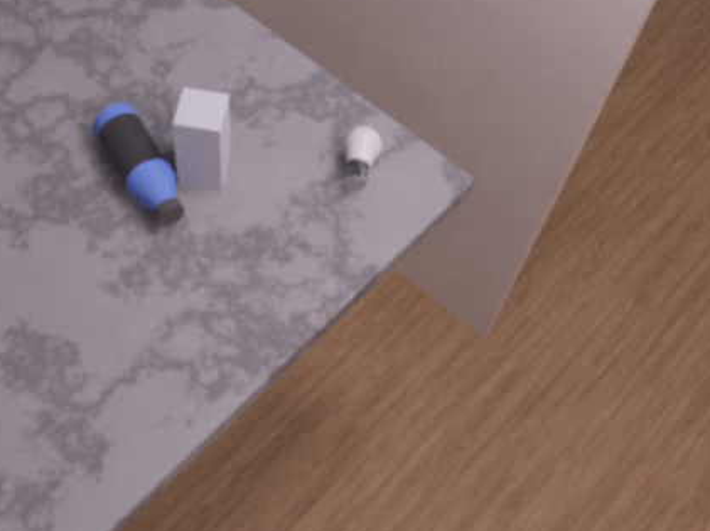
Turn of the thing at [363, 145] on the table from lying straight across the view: 80 deg
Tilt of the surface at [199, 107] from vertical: 90 deg
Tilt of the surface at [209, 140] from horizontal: 90 deg
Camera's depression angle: 59 deg
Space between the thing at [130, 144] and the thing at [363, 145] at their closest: 17.5cm
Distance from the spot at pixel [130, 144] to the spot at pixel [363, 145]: 25.2cm
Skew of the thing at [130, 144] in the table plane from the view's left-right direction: 58 deg
